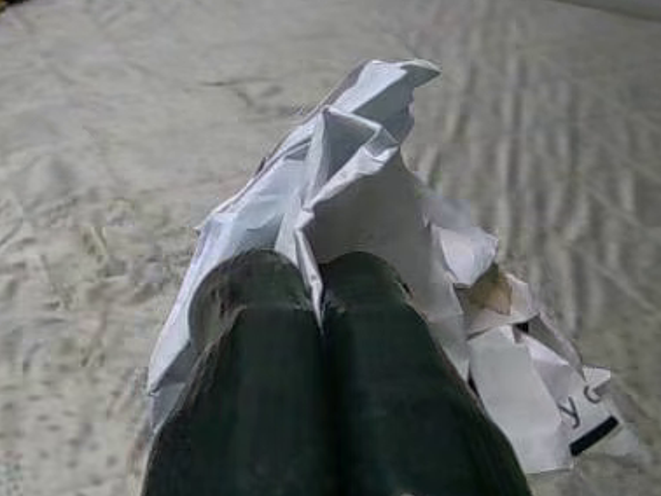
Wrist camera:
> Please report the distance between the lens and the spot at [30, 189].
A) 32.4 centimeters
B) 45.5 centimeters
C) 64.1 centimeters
C) 64.1 centimeters
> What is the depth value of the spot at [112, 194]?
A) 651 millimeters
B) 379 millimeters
A) 651 millimeters
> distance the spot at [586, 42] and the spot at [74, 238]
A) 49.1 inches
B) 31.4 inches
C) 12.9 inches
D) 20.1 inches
B) 31.4 inches
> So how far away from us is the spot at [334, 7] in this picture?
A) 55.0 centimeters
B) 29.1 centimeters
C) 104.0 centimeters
C) 104.0 centimeters
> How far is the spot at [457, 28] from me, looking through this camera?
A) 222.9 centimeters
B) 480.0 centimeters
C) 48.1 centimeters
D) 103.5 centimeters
D) 103.5 centimeters
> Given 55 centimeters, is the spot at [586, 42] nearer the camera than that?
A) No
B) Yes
A) No
